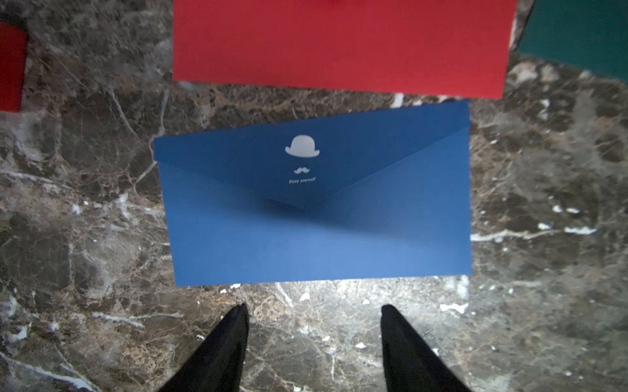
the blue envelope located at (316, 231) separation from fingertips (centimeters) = 6.9
